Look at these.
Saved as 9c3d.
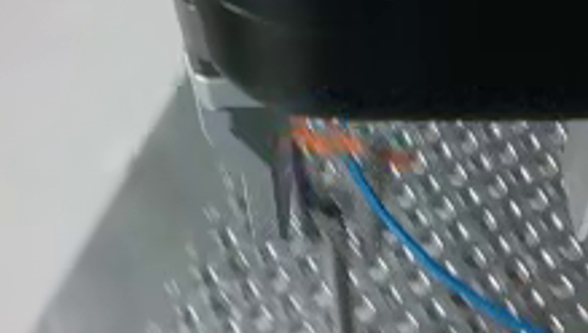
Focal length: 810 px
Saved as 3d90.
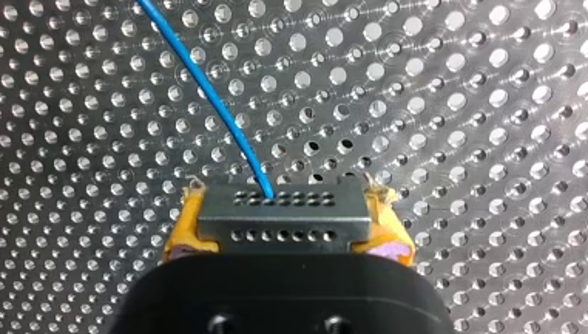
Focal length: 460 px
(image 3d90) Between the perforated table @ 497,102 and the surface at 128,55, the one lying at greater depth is the surface at 128,55.
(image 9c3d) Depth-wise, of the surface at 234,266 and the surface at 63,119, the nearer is the surface at 234,266.
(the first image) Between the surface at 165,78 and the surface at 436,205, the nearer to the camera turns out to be the surface at 436,205.
